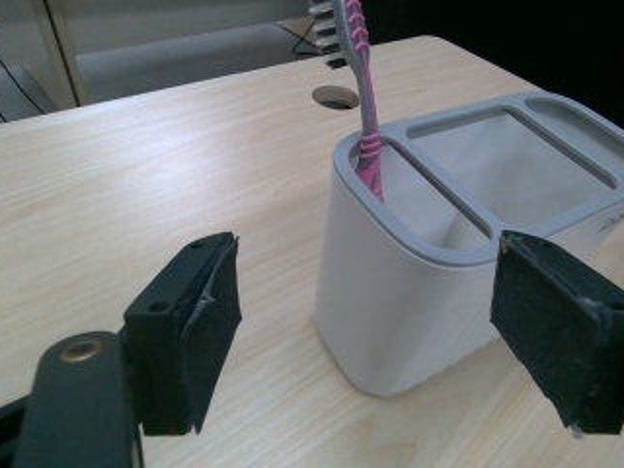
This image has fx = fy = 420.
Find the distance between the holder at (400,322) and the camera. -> I'd say 0.161m.
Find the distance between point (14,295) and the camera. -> I'd say 0.233m.
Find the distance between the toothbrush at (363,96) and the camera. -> I'd say 0.153m.
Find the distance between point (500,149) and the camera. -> I'd say 0.230m.
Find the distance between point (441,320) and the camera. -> I'd say 0.159m.
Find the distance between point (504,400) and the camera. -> I'd say 0.220m.
